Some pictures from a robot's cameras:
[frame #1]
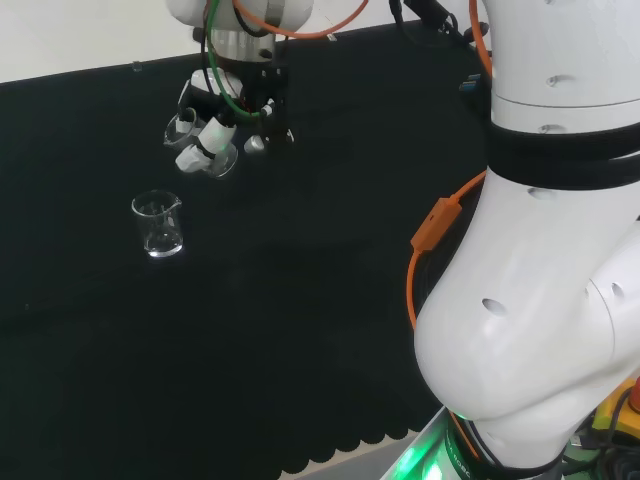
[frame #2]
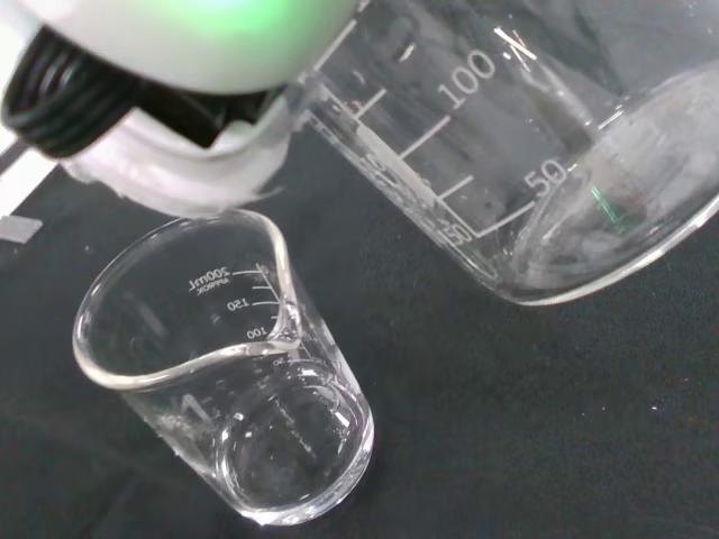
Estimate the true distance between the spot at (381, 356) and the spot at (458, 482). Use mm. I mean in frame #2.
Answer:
67 millimeters
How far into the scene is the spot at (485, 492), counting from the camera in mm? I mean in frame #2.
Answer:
236 millimeters
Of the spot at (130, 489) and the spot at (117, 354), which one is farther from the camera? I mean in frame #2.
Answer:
the spot at (130, 489)
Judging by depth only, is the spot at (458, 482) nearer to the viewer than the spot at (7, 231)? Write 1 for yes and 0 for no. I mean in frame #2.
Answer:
1
